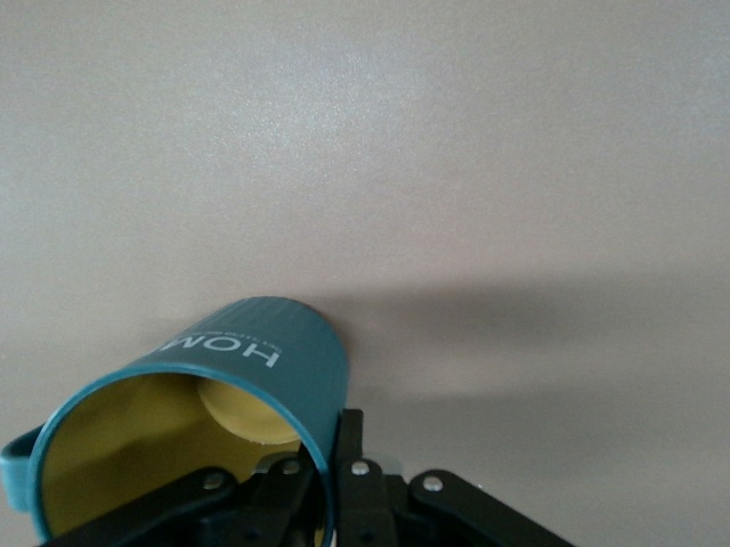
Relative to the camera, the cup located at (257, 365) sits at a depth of 125 millimetres.
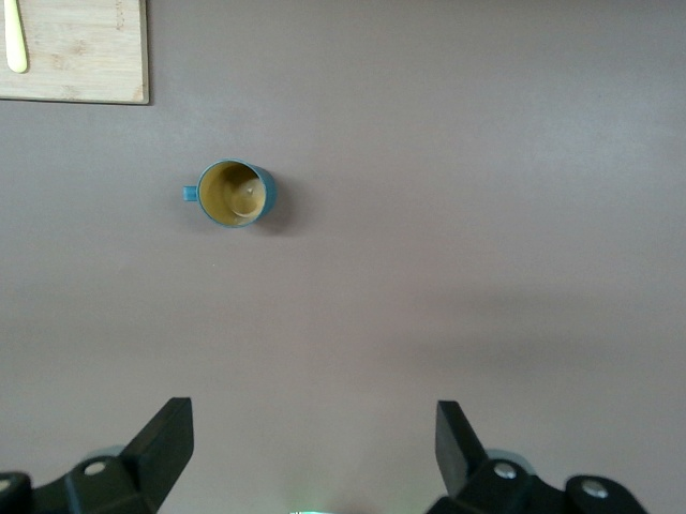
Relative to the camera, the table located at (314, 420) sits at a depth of 649 millimetres.
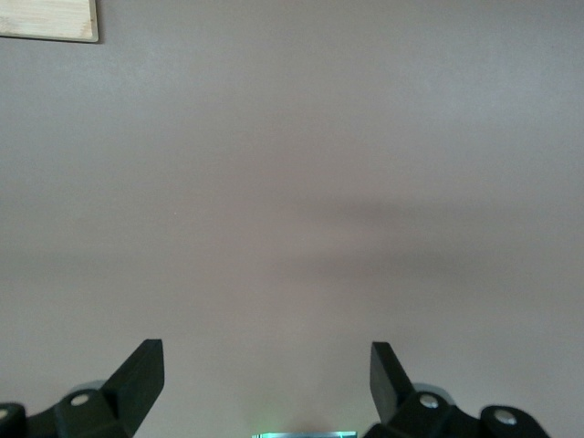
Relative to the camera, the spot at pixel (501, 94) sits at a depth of 508 millimetres.
